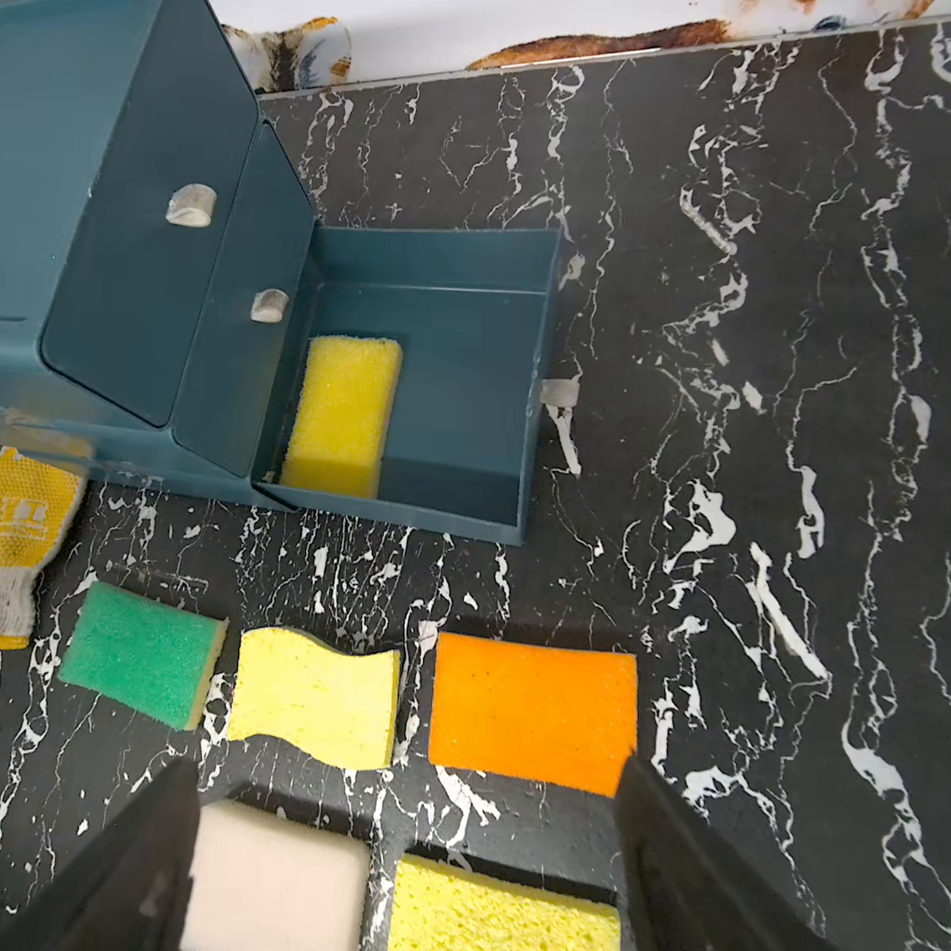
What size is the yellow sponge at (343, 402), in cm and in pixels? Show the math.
True span: about 11.1 cm
Edge pixels: (327, 492), (356, 337)
Span in pixels = sqrt((356 - 327)^2 + (492 - 337)^2) = 158 px
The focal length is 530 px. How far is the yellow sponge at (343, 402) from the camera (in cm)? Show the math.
Depth = focal length * true span / span in pixels = 530 * 11.1 / 158 = 37.2 cm
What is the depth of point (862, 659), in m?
0.290
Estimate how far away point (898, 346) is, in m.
0.326
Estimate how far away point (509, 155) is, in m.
0.438
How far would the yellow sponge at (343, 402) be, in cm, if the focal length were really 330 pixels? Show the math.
Depth = focal length * true span / span in pixels = 330 * 11.1 / 158 = 23.2 cm
